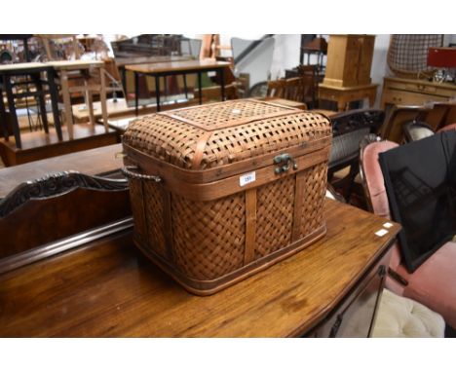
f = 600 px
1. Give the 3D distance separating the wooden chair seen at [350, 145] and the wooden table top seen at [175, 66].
2.15 m
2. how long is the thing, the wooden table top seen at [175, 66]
0.83 m
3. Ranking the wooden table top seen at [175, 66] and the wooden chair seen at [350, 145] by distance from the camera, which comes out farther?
the wooden table top
